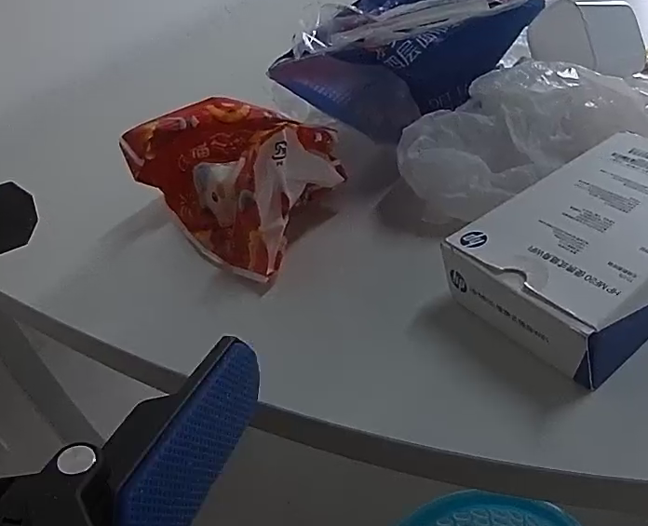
**Question:** How far apart are the white HP box @ 601,238 and the white cup-like container @ 590,33 in real space, point to point (cm)? Round it. Spell it out.
**Answer:** twenty centimetres

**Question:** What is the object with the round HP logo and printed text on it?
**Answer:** Box

**Question:** So how far away from us is the blue torn bag @ 400,41 in this picture (cm)? Round it. Spell it out.
**Answer:** twenty-eight centimetres

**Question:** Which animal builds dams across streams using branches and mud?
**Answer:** Beavers build dams across streams using branches and mud.

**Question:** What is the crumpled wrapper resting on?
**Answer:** A table

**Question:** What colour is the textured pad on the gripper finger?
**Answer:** The textured pad on the gripper finger is blue.

**Question:** Tell me the distance from the camera to the white HP box @ 601,238. Measure in cm. Round it. Spell it out.
**Answer:** nineteen centimetres

